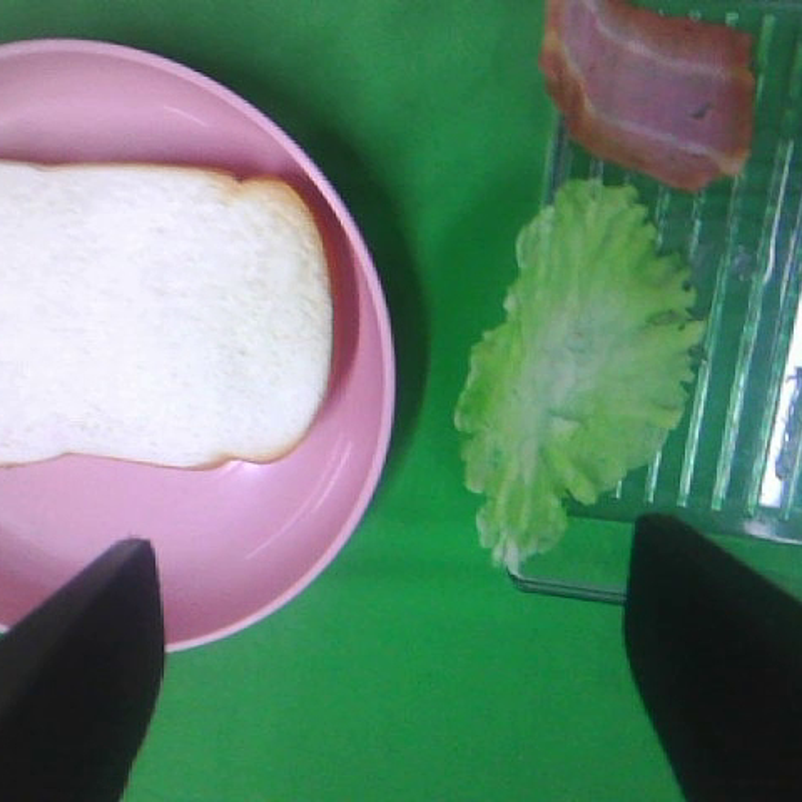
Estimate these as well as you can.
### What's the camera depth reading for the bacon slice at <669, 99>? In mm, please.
In camera coordinates, the bacon slice at <669, 99> has a depth of 257 millimeters.

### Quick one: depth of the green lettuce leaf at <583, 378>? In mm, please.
From the viewpoint of this photo, the green lettuce leaf at <583, 378> is 261 millimeters away.

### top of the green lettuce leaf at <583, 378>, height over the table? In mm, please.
The top of the green lettuce leaf at <583, 378> is 85 millimeters above the table.

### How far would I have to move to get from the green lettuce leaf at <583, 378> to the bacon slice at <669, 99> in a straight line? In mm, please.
The segment joining the green lettuce leaf at <583, 378> and the bacon slice at <669, 99> has a length of 89 millimeters.

